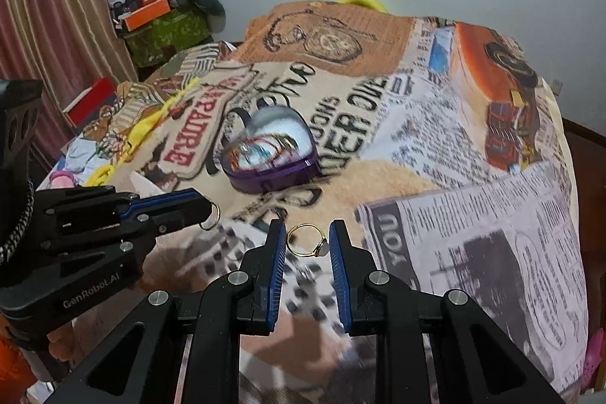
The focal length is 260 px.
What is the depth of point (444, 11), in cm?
100.1
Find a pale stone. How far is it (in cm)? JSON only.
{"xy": [321, 249], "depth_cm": 18.5}
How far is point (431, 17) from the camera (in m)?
0.60
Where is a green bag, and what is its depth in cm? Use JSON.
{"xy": [160, 30], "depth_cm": 122.1}
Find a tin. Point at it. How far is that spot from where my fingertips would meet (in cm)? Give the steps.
Where the fingertips would meet: pixel (305, 236), depth ≈ 12.9 cm
Tin: pixel (278, 179), depth ≈ 25.1 cm
Forward = object depth - fingertip depth = 25.1 - 12.9 = 12.2 cm
Right of the fingertips ≈ -2.5 cm
Down from the fingertips ≈ -2.2 cm
Straight-line distance = sqrt(forward^2 + right^2 + down^2) = sqrt(12.2^2 + (-2.5)^2 + (-2.2)^2) = 12.6 cm
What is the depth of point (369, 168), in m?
0.23
